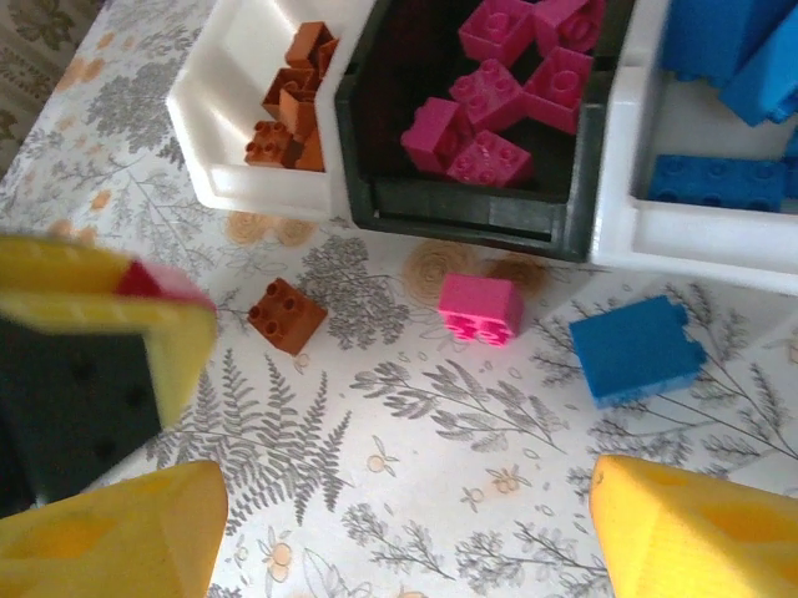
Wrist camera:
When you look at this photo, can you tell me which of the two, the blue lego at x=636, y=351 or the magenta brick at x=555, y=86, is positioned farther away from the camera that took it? magenta brick
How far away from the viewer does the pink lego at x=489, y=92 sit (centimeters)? 26.1
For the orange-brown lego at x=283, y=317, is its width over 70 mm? nope
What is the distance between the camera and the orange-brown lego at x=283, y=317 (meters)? 0.269
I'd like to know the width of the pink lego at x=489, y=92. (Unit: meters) 0.029
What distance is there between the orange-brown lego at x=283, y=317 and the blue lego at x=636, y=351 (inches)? 7.0
